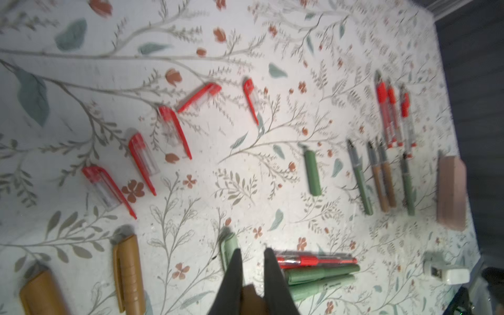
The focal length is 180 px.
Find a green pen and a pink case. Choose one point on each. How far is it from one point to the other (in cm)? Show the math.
Green pen: pixel (354, 158), depth ≈ 28.5 cm
Pink case: pixel (452, 187), depth ≈ 41.6 cm
Difference in the image plane ≈ 31.5 cm
Depth difference = 41.6 − 28.5 = 13.1 cm
Total distance = √(difference in the image plane² + depth difference²) = √(31.5² + 13.1²) = 34.1 cm
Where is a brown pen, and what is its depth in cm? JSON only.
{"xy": [128, 281], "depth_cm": 13.3}
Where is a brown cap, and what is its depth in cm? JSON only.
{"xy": [44, 299], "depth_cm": 11.3}
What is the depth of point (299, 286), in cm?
20.7
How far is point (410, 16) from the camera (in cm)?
46.3
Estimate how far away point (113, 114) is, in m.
0.15
